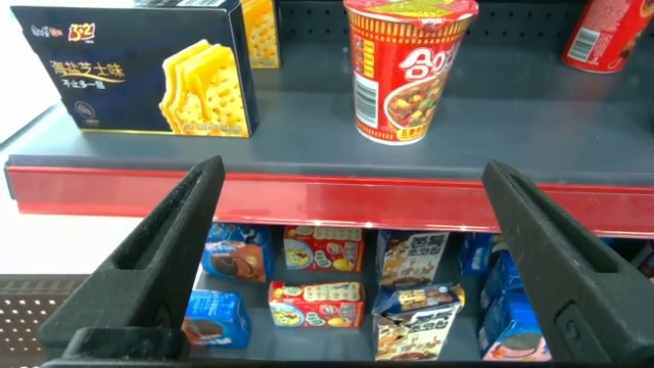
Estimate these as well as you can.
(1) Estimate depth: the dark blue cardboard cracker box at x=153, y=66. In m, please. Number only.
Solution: 0.231
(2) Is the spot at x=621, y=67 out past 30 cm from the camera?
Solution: Yes.
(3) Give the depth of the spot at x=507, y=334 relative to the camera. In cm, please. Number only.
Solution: 44.1
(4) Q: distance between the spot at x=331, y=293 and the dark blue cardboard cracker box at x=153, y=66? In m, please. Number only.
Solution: 0.371
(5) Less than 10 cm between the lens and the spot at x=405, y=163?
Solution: No.
